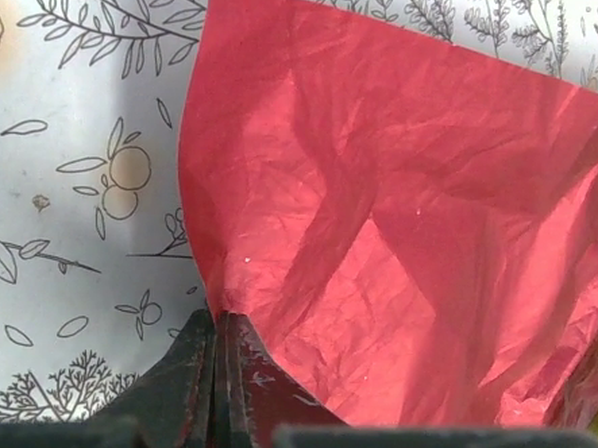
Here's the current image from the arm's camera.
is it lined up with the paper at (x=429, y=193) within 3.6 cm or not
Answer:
no
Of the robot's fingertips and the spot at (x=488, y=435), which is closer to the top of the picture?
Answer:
the robot's fingertips
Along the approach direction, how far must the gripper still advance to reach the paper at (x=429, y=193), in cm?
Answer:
5.7
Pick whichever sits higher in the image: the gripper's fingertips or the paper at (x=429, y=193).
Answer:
the paper at (x=429, y=193)
